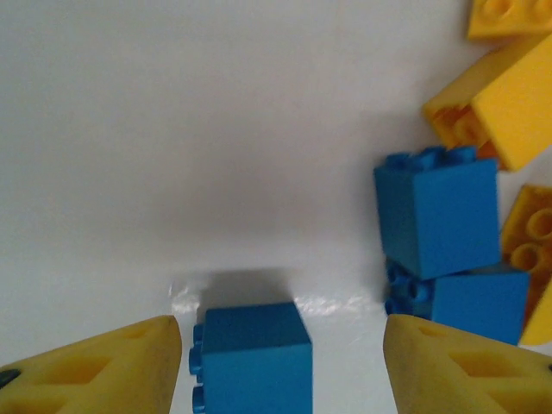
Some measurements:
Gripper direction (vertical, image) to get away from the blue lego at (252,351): up.
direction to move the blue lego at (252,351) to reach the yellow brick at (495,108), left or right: right
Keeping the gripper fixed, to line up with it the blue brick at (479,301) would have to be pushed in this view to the left.
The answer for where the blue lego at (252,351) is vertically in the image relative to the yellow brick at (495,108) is down.
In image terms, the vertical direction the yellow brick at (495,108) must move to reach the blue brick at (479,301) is down.
